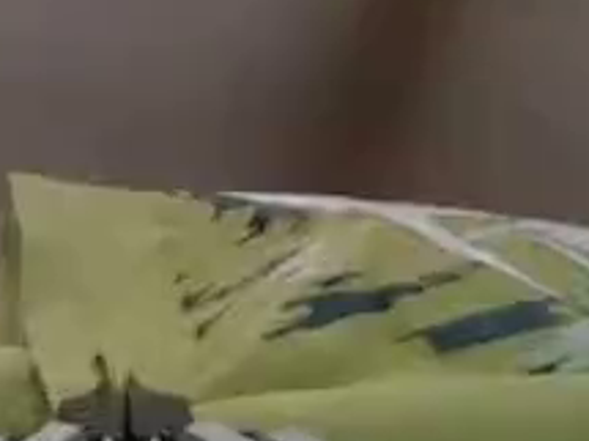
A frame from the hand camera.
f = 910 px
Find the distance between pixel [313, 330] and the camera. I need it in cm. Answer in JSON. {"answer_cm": 27.6}
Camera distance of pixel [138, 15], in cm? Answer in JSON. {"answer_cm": 46.6}
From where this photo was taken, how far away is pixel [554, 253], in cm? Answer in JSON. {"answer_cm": 33.9}
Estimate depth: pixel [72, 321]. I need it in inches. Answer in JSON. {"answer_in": 10.5}
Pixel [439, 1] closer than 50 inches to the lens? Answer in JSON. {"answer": true}
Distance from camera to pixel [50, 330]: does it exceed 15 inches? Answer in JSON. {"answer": false}
